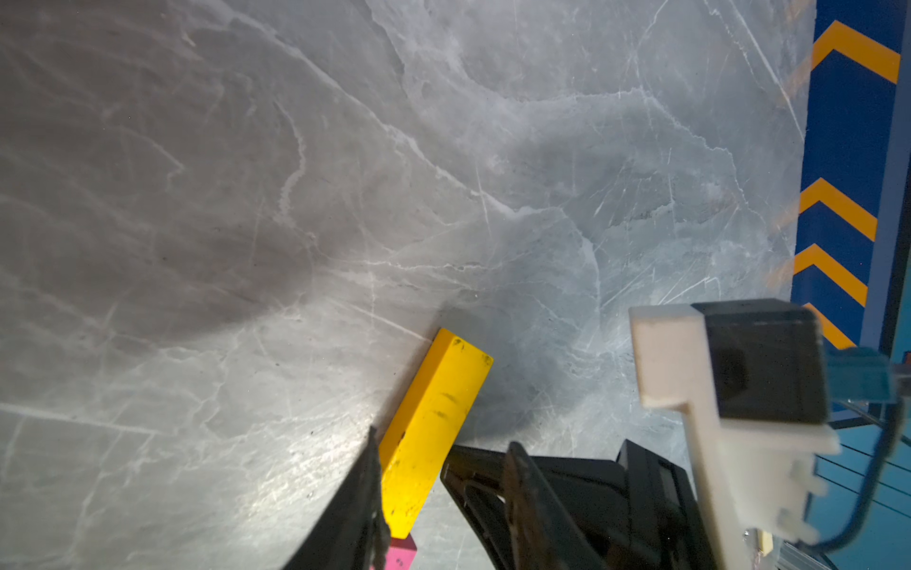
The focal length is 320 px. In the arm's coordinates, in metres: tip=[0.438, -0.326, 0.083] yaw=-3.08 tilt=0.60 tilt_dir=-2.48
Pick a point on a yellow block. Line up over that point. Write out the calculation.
Yellow block: pixel (432, 414)
Where the gripper would land: (379, 377)
Gap right in the picture ~ 0.020 m
Gap up in the picture ~ -0.016 m
Picture right, in the arm's axes = (cos(yaw), sin(yaw)) = (cos(-3.08), sin(-3.08)) = (-0.998, -0.062)
Picture up, in the arm's axes = (-sin(yaw), cos(yaw)) = (0.062, -0.998)
Move = gap right * picture right + gap up * picture up = 0.020 * (-0.998, -0.062) + (-0.016) * (0.062, -0.998) = (-0.021, 0.015) m
New position = tip + move = (0.438, -0.326) + (-0.021, 0.015) = (0.417, -0.311) m
Length of the move = sqrt((-0.021)**2 + 0.015**2) = 0.026 m
Lined up already (within 0.02 m)? 0.026 >= 0.02, so no
